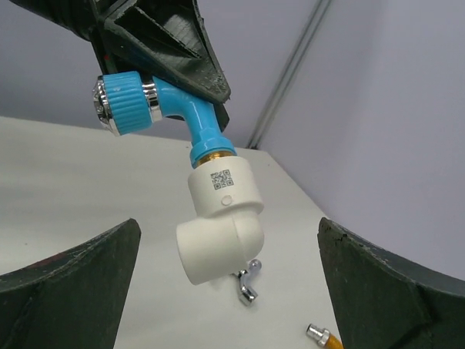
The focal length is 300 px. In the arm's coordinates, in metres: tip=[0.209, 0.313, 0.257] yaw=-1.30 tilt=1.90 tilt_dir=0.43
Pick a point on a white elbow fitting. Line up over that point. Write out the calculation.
White elbow fitting: pixel (217, 243)
Spot straight below the gripper: (229, 228)
Offset right in the picture ~ -0.002 m
Offset up in the picture ~ -0.005 m
Picture right, in the arm's axes = (cos(yaw), sin(yaw)) = (cos(-1.30), sin(-1.30)) = (0.267, -0.964)
Picture up, in the arm's axes = (-sin(yaw), cos(yaw)) = (0.964, 0.267)
Move = offset right * picture right + offset up * picture up = -0.002 * (0.267, -0.964) + (-0.005) * (0.964, 0.267) = (-0.005, 0.001) m
New position = tip + move = (0.209, 0.313) + (-0.005, 0.001) = (0.204, 0.314) m
Length of the move = sqrt((-0.005)**2 + 0.001**2) = 0.005 m
Lined up before moving (within 0.02 m)? 0.005 < 0.02, so yes
